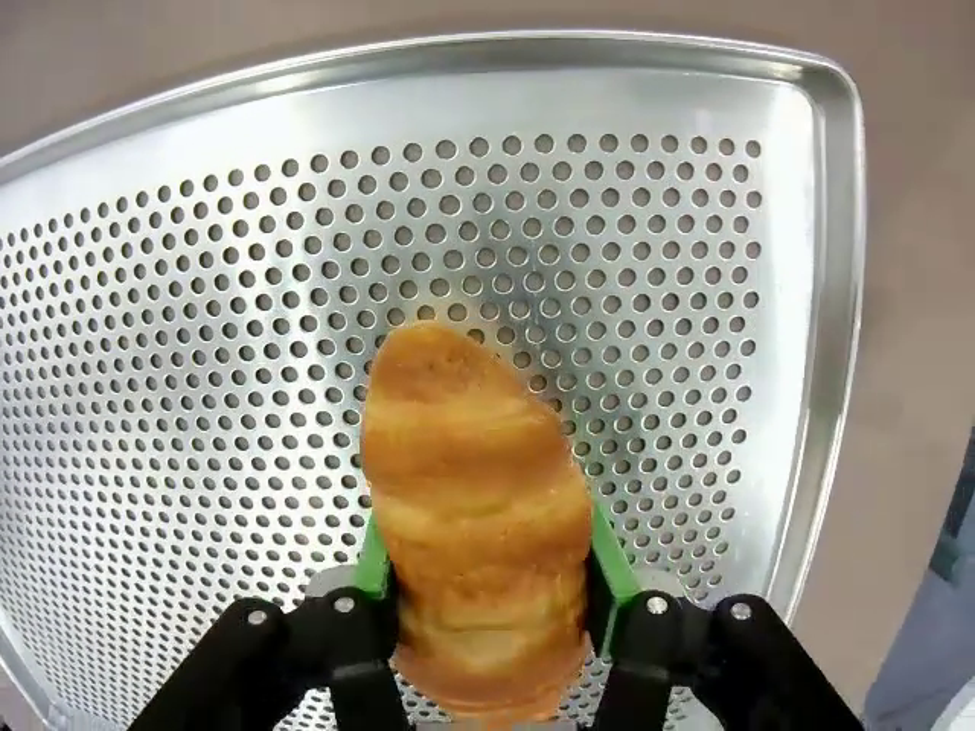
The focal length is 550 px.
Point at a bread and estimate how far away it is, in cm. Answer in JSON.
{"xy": [482, 510], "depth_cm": 10.8}
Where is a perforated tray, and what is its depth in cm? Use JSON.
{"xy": [628, 206], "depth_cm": 13.3}
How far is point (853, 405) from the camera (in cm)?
15.2
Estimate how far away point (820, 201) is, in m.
0.130
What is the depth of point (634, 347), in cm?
14.5
